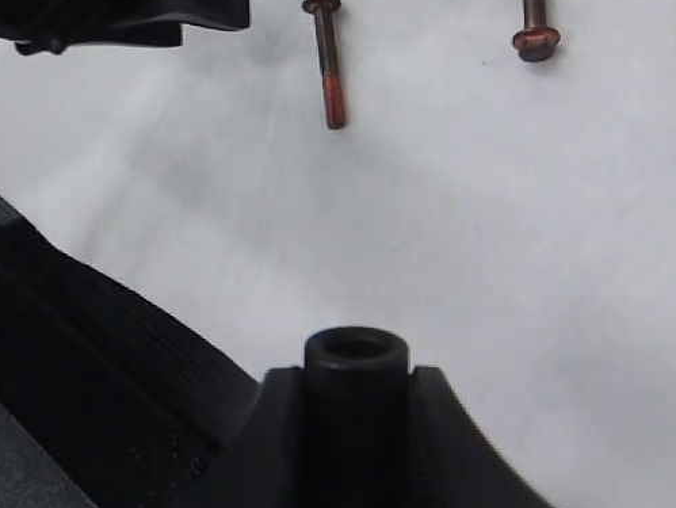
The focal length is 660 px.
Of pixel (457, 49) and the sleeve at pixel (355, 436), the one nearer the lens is the sleeve at pixel (355, 436).
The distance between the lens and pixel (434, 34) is 11.1 in.
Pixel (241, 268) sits 12.8 in from the camera.
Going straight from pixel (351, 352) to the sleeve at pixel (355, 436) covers 0.5 in.
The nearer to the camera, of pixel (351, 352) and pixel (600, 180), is pixel (351, 352).
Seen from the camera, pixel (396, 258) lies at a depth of 11.5 in.
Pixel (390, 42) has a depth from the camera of 11.5 in.
